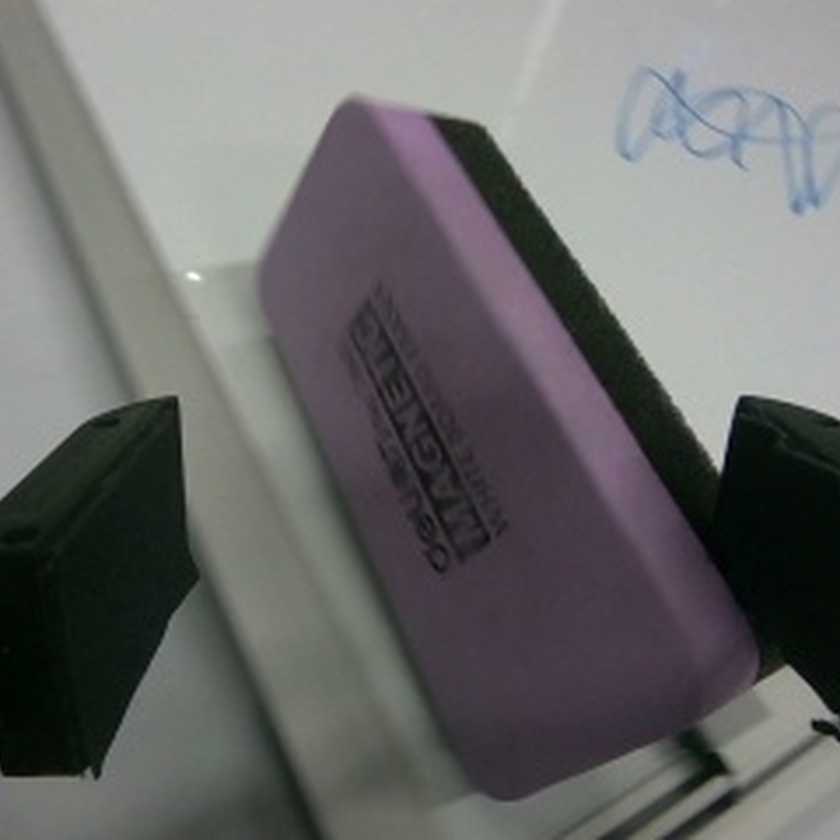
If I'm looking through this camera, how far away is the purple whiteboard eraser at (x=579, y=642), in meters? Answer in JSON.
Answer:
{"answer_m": 0.109}
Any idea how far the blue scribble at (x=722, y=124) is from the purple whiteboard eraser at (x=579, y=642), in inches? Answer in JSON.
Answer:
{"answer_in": 9.0}
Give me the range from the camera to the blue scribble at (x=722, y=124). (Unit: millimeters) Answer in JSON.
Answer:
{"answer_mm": 267}
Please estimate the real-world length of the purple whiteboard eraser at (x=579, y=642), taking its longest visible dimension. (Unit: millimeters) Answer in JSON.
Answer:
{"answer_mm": 109}
